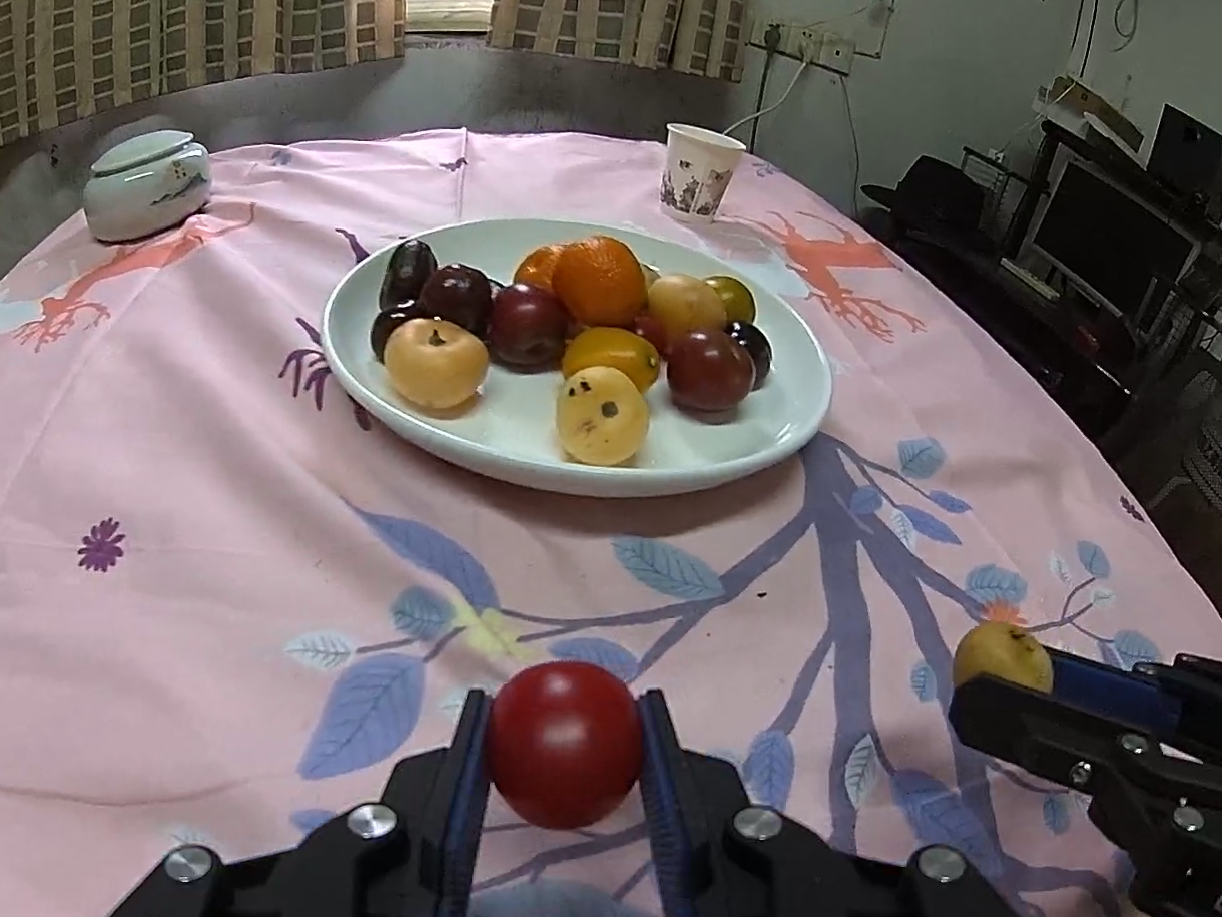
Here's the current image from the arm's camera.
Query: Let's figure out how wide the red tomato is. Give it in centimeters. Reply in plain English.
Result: I'd say 2.8 cm.
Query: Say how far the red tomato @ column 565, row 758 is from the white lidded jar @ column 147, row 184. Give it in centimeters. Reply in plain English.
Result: My estimate is 59.3 cm.
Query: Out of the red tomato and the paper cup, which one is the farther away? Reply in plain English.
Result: The paper cup lies farther out.
